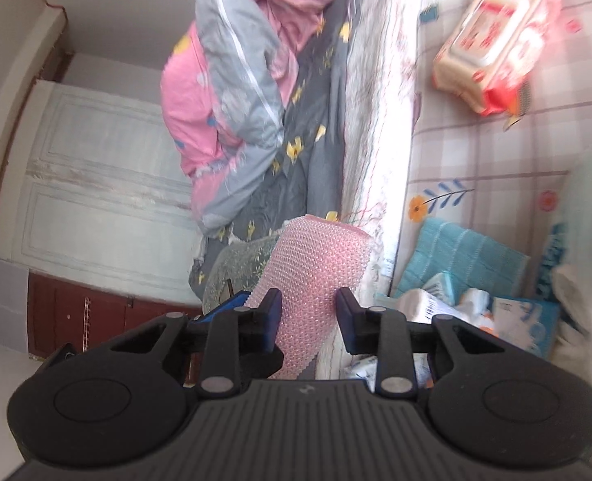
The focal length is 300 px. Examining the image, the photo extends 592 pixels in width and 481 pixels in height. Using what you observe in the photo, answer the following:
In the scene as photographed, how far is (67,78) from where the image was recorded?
7.776 ft

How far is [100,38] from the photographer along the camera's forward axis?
2176 mm

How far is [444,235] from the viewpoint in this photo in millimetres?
335

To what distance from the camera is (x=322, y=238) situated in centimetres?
14.0

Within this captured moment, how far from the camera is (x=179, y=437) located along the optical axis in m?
0.044

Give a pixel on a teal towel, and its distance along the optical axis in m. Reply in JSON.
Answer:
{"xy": [461, 257], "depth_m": 0.310}

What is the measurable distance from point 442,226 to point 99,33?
3.508m

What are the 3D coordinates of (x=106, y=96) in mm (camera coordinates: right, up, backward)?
(-1807, 1318, -2238)

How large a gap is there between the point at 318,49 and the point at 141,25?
2.459 metres

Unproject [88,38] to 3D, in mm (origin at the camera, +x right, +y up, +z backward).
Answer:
(-2259, 2107, -2149)

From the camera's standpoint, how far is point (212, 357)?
0.069 m

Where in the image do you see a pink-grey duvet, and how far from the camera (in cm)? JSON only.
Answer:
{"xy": [221, 89], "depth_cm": 77.8}

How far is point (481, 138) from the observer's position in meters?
0.312

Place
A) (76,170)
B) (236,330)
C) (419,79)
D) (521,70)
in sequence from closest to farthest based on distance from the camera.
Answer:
(236,330) < (521,70) < (419,79) < (76,170)

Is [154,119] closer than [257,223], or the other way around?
[257,223]

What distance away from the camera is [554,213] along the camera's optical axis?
0.725 feet

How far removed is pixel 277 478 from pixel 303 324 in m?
0.097

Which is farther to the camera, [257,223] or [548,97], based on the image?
[257,223]

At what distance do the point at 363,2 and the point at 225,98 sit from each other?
1.502 feet
